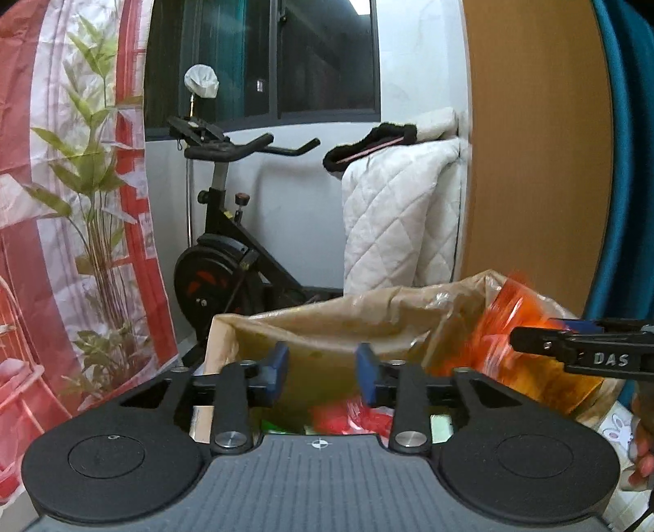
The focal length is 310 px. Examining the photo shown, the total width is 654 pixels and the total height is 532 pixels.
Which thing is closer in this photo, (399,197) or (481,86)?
(481,86)

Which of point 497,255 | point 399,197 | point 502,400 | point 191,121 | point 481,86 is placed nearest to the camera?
point 502,400

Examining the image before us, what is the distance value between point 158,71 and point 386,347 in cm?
171.7

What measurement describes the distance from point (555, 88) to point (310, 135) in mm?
936

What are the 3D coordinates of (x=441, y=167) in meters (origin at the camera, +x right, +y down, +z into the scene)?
(0.279, -0.259, 0.661)

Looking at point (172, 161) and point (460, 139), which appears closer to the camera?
point (460, 139)

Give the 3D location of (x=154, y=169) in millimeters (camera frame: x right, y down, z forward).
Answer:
(-777, -486, 1177)

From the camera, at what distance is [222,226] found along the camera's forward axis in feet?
3.553

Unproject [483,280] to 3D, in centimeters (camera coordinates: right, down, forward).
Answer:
(18.1, 0.5, 31.5)

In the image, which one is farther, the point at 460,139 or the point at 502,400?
the point at 460,139

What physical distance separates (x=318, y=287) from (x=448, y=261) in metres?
0.647

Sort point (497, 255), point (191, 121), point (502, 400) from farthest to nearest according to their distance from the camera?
1. point (191, 121)
2. point (497, 255)
3. point (502, 400)

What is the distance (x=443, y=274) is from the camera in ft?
2.408

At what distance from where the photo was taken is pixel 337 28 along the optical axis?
1059mm

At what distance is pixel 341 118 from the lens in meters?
1.126

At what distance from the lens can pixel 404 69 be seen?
92.2 cm

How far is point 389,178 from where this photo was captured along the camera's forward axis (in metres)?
0.693

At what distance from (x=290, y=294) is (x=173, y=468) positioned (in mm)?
1076

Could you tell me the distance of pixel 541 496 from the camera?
3.4 cm

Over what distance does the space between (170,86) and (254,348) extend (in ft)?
5.488

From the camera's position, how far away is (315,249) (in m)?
1.305

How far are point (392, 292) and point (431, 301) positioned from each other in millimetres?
42

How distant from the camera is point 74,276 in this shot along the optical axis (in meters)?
0.610
